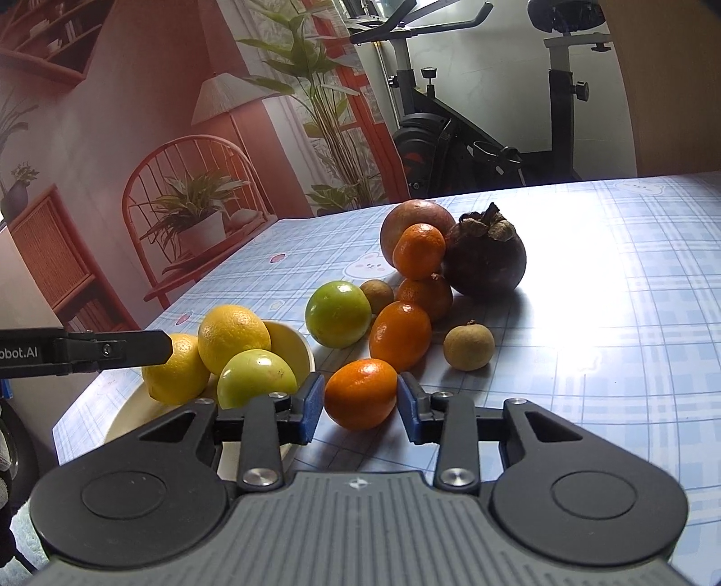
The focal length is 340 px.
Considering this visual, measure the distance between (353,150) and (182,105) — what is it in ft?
1.86

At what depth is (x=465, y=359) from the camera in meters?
0.17

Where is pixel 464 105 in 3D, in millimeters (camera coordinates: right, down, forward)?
(434, -775, 1154)

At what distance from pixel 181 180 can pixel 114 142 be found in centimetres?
23.8

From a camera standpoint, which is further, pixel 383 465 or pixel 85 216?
pixel 85 216

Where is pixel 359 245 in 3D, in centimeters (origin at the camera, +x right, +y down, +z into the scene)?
(0.3, -6.1, 39.5)

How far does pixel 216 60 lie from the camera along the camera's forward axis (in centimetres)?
73.0

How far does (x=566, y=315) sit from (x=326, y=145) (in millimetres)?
977

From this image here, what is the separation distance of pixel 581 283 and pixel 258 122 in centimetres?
94.7

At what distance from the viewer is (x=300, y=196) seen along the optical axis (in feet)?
3.28

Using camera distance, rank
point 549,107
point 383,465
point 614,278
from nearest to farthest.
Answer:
point 383,465
point 614,278
point 549,107

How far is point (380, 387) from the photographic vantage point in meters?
0.14

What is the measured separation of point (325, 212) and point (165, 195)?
19.80 inches

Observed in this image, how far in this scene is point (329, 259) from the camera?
393 mm

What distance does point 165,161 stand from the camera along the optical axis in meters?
0.75

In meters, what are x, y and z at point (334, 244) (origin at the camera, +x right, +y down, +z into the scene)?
(-0.030, -0.068, 0.432)

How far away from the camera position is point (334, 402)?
0.14m

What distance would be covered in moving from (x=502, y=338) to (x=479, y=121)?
1269 millimetres

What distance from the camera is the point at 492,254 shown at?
0.633ft

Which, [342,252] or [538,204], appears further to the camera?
[342,252]

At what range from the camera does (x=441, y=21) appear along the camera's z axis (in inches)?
37.54

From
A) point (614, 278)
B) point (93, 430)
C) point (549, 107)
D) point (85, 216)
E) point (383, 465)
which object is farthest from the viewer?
point (549, 107)

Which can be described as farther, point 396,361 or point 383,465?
point 396,361
